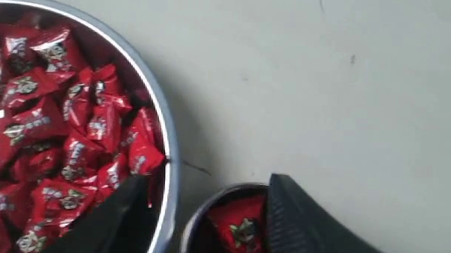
the steel bowl @ 101,43 target offset from the jaw tips (cm) ... left by 6.8; up by 2.4; forward by 13.7
the red candy @ 55,45 horizontal side vs hand ... left
the red candy @ 55,45 axial distance ahead of gripper (cm) ... 14.3
